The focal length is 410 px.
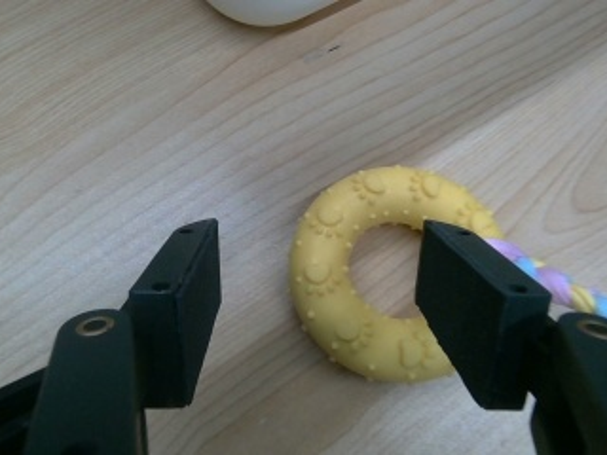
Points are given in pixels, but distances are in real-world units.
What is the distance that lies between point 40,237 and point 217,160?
2.72 inches

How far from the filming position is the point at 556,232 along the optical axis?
15.4 cm

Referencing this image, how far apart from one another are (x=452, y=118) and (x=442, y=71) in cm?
2.3

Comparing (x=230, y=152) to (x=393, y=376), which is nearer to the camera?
(x=393, y=376)

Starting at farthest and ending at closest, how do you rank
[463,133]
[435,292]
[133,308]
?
[463,133] > [435,292] > [133,308]

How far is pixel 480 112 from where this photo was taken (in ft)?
0.552

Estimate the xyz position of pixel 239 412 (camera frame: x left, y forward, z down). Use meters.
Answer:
(0.020, 0.129, 0.058)

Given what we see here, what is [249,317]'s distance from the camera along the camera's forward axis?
5.42 inches

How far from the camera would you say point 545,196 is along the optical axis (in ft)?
0.519

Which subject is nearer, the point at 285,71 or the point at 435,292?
the point at 435,292

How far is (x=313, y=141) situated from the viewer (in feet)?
0.525

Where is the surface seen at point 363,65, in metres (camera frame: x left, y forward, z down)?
(-0.025, 0.173, -0.067)

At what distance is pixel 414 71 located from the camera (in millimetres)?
173

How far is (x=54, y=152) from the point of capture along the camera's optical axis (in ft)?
0.499

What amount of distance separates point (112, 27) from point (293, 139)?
0.094m

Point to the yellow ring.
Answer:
(353, 275)

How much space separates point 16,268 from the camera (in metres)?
0.138

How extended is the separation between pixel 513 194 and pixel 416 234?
0.136 ft
